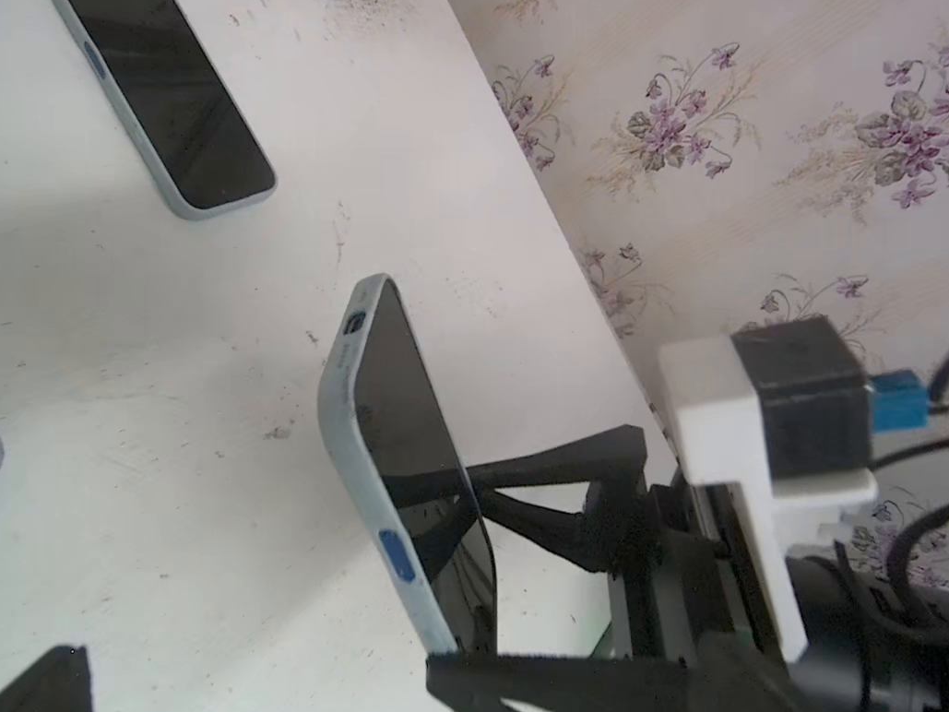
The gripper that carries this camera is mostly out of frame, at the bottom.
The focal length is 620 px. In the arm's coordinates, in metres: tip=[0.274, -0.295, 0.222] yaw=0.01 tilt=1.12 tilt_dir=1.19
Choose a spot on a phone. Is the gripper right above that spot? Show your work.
Phone: pixel (184, 124)
Going straight down, the gripper lands at: (47, 701)
Error right in the image ≈ 0.001 m
Error up in the image ≈ 0.271 m
Image right, in the arm's axes = (cos(yaw), sin(yaw)) = (cos(0.01), sin(0.01)) = (1.000, 0.010)
Image up, in the arm's axes = (-sin(yaw), cos(yaw)) = (-0.010, 1.000)
Move = error right * image right + error up * image up = 0.001 * (1.000, 0.010) + 0.271 * (-0.010, 1.000) = (-0.002, 0.271) m
New position = tip + move = (0.274, -0.295) + (-0.002, 0.271) = (0.272, -0.024) m
Distance to move = sqrt((-0.002)^2 + 0.271^2) = 0.271 m
Lined up (within 0.02 m)? 0.271 >= 0.02, so no
